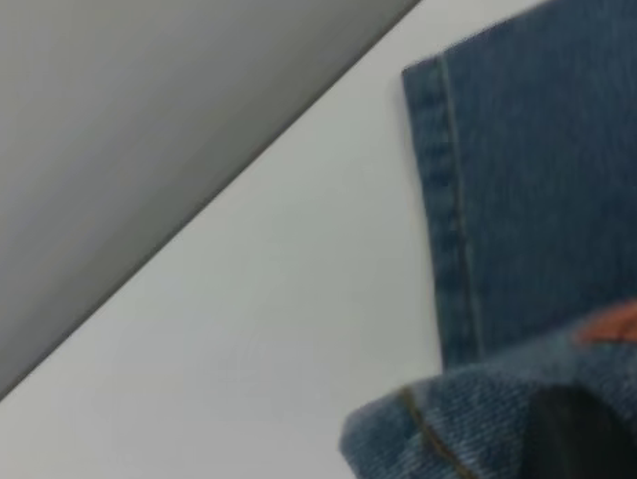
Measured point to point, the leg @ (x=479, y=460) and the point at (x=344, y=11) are 13 inches apart.
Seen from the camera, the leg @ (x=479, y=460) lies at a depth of 4 inches.
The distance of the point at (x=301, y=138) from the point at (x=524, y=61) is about 4 inches.
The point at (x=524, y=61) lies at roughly 14 inches from the camera.
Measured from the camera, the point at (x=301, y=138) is 15 inches away.
